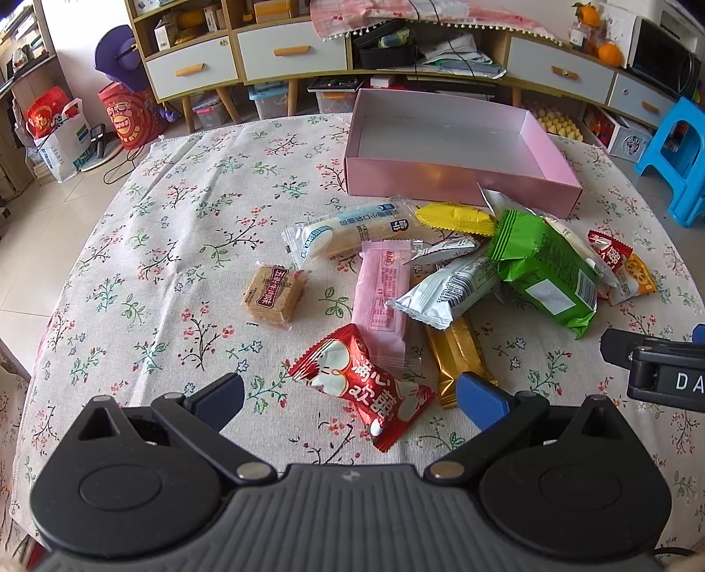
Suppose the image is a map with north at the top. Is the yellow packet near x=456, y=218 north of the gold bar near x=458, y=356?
Yes
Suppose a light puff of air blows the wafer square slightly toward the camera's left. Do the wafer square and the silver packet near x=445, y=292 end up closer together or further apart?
Further apart
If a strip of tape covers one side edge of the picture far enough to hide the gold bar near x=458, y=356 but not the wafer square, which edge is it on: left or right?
Right
